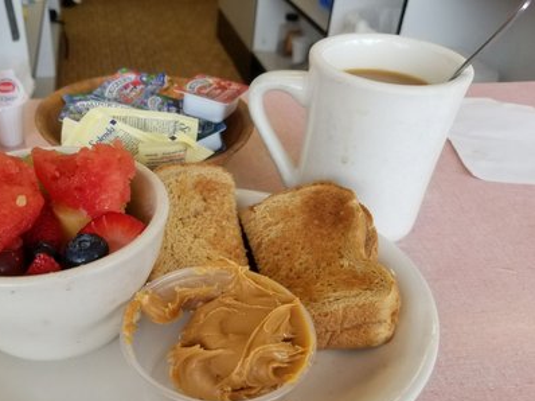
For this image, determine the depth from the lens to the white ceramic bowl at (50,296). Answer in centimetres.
31.8

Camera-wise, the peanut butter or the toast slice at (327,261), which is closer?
peanut butter

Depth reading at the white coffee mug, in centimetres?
40.2

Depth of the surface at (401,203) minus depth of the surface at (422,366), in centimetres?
10.1

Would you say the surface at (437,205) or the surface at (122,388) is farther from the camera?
surface at (437,205)

